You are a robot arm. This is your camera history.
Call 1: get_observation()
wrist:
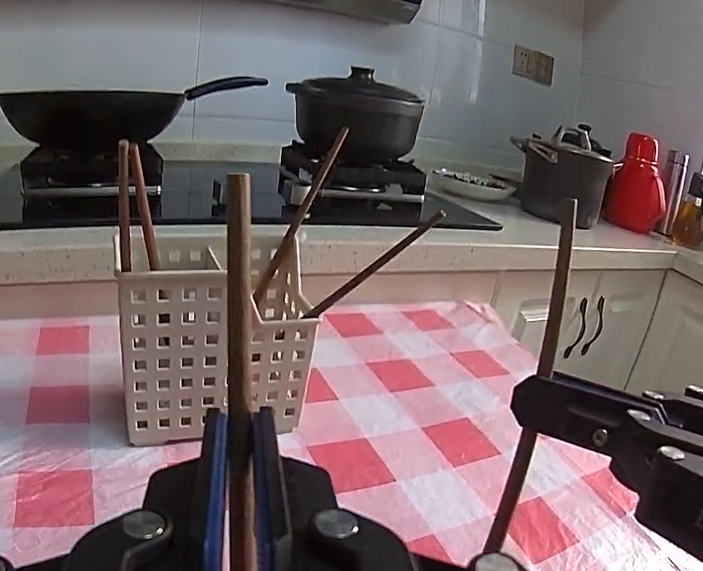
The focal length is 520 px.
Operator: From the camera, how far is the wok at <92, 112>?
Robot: about 60.7cm
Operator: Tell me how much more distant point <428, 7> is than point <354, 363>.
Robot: about 64.7cm
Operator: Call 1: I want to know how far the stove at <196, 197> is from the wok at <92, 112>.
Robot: about 19.9cm
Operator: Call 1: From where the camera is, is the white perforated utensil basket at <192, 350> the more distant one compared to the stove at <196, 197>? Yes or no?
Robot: no
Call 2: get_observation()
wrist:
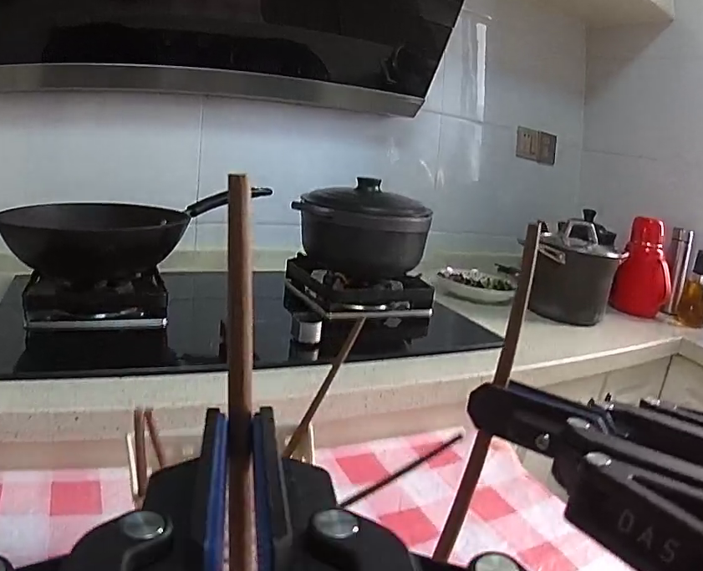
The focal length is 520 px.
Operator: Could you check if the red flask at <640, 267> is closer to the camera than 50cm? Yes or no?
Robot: no
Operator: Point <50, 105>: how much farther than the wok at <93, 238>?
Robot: about 25.5cm
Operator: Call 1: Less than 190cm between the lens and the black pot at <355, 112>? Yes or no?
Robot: yes
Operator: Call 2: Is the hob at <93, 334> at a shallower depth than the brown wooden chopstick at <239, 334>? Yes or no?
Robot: no
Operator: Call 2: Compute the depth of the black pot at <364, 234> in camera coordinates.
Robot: about 82.4cm
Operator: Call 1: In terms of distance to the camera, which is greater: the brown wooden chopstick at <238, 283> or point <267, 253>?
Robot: point <267, 253>
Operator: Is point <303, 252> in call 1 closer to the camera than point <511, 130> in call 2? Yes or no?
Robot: yes
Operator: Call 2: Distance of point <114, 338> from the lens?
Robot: about 64.1cm
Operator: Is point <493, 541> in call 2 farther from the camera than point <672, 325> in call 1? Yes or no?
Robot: no
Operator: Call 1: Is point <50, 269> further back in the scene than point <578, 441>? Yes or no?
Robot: yes
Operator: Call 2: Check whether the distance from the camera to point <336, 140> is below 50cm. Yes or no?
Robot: no
